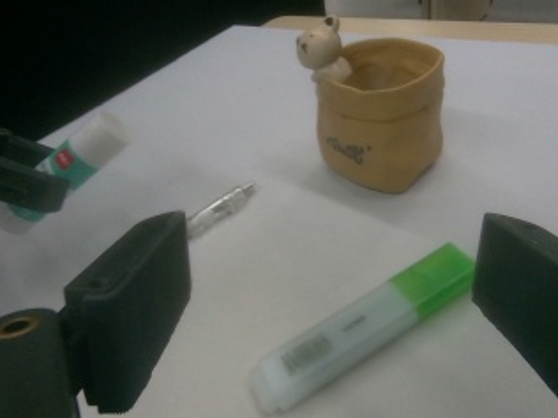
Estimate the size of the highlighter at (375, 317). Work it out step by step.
Physical size ~ 11.9 cm
Edges: (255, 397), (466, 258)
Size in pixels = sqrt((466 - 255)**2 + (397 - 258)**2) = 253 px
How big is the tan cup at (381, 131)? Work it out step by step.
Physical size ~ 10.2 cm
Edges: (381, 39), (381, 191)
Size in pixels = 191 - 39 = 152 px
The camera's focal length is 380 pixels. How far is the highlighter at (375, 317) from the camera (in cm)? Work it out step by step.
Depth = focal length * physical size / size in pixels = 380 * 11.9 / 253 = 17.9 cm
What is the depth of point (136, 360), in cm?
7.0
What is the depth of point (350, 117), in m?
0.226
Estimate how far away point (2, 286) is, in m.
0.277
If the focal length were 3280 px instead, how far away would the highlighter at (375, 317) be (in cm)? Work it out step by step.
Depth = focal length * physical size / size in pixels = 3280 * 11.9 / 253 = 154.3 cm
